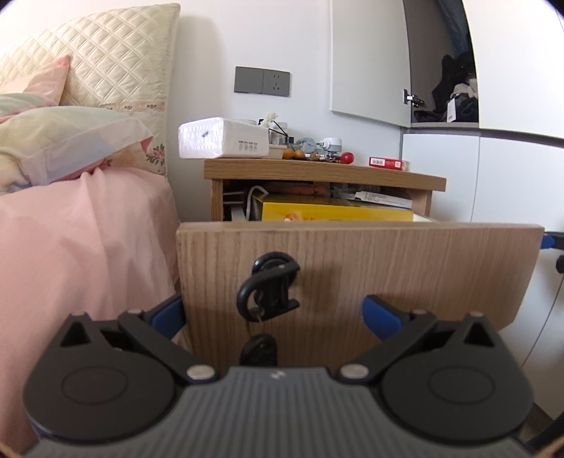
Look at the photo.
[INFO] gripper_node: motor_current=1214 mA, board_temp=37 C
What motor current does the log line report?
The log line reports a motor current of 1214 mA.

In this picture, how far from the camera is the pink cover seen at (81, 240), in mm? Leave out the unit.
132

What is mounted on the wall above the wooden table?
A dark grey panel of electrical outlets is mounted on the wall above the wooden table.

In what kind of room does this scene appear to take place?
The scene appears to take place in a bedroom.

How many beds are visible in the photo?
There is one bed visible in the photo.

